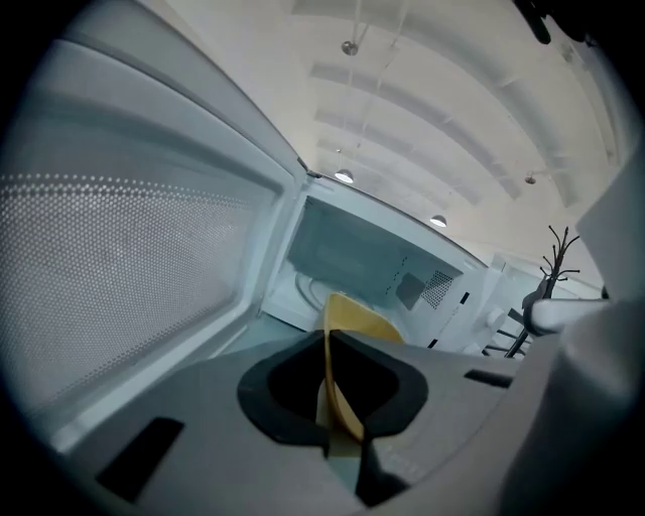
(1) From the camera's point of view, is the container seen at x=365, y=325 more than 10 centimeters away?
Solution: Yes
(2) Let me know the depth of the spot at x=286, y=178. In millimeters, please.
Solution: 144 millimeters
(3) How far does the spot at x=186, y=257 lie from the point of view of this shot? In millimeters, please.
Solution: 88 millimeters
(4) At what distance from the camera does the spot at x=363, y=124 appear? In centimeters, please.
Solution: 303.7 centimeters
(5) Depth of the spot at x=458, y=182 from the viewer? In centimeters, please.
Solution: 323.9 centimeters
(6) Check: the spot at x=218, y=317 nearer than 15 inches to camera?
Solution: Yes
